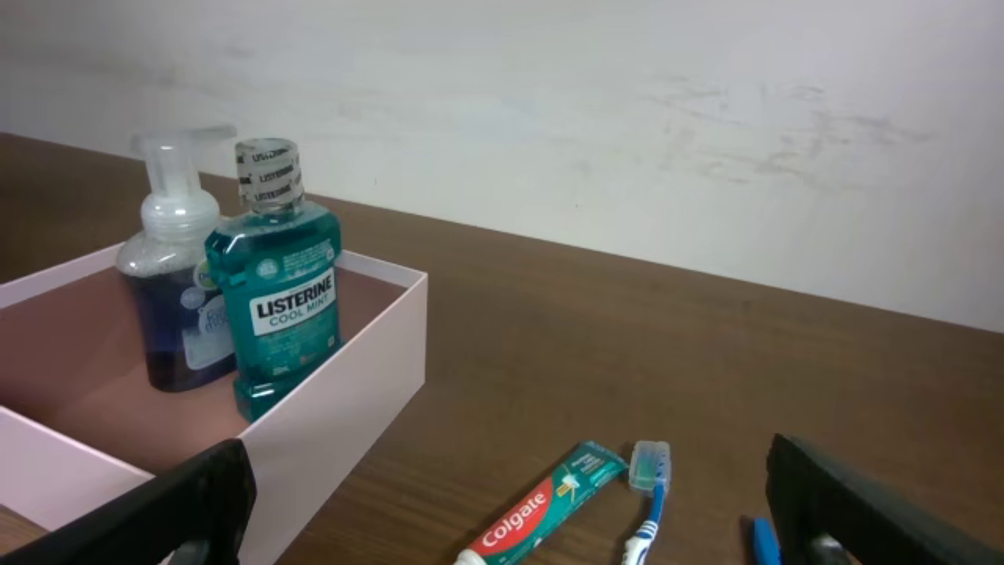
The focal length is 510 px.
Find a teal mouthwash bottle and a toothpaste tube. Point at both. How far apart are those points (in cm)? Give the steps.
Teal mouthwash bottle: at (273, 248), depth ≈ 27.6 cm
Toothpaste tube: at (593, 463), depth ≈ 31.1 cm
Gap across the image ≈ 22.2 cm
Depth gap = 31.1 - 27.6 = 3.5 cm
Distance = √(gap across the image² + depth gap²) = √(22.2² + 3.5²) = 22.5 cm
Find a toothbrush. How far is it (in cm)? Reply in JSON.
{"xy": [650, 471], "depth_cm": 30.6}
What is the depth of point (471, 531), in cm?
27.6
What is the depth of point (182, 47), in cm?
66.8
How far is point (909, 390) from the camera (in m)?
0.435
